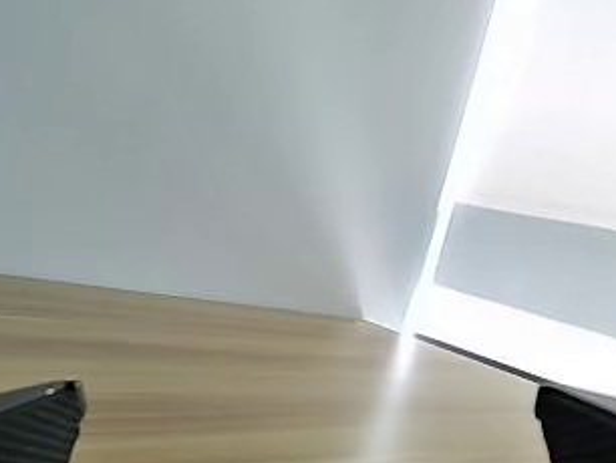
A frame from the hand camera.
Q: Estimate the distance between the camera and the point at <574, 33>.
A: 953mm
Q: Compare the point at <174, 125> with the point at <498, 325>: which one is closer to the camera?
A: the point at <174, 125>
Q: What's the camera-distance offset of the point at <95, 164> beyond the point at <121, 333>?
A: 123mm
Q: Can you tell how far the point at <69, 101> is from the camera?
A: 673mm
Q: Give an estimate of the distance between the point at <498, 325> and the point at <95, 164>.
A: 639mm
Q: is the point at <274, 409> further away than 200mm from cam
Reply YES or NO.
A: YES
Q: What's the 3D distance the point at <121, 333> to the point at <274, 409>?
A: 191mm
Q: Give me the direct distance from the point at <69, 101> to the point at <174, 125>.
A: 119mm
